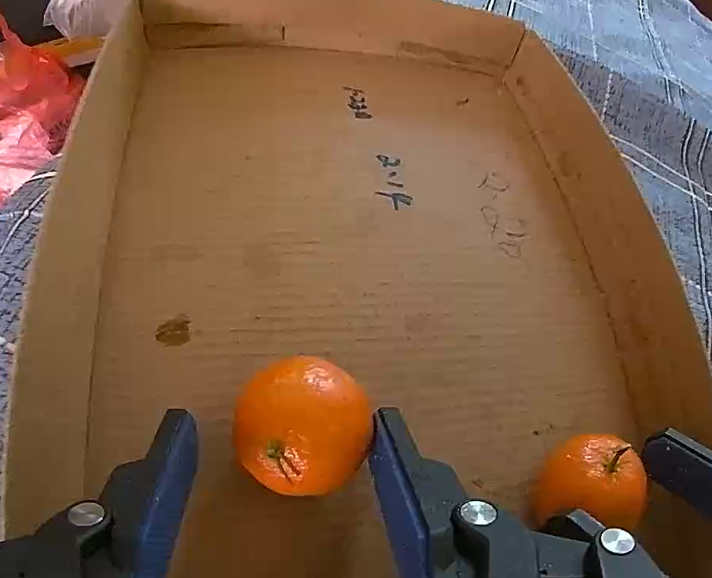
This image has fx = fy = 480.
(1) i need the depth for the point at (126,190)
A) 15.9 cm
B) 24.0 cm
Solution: A
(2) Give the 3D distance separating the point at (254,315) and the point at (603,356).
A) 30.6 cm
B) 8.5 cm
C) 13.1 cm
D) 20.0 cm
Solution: C
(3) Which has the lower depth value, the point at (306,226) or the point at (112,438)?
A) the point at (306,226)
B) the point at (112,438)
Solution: B
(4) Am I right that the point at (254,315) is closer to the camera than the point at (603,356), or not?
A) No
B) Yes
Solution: B
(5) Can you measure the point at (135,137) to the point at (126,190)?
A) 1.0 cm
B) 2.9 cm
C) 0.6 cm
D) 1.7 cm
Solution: B
